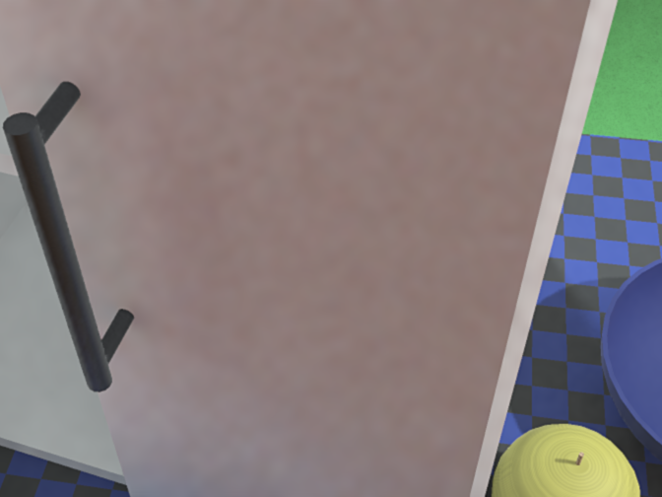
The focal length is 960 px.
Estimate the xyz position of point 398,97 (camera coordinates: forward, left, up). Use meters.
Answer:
(0.287, -0.020, 0.045)

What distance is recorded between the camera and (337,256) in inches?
13.76

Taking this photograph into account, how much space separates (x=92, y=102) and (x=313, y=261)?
98mm

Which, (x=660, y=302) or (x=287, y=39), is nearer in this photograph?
(x=287, y=39)

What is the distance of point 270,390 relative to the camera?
43.1cm

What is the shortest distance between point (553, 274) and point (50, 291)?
365 millimetres

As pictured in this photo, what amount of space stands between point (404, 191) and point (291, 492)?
0.239m

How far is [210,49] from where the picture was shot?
296 millimetres

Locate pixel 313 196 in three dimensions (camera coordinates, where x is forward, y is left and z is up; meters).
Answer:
(0.330, 0.006, 0.018)

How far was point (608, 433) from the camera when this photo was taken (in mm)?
626

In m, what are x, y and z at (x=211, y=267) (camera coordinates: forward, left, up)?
(0.378, 0.047, -0.008)

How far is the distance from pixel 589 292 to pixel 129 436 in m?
0.358

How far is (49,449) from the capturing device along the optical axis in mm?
601

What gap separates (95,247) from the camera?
392mm

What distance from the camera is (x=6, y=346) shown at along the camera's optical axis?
65.2 cm

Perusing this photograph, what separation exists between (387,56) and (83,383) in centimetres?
42.4

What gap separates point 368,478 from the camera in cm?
46.3

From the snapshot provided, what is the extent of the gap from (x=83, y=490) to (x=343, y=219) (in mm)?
345

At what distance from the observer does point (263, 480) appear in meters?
0.500
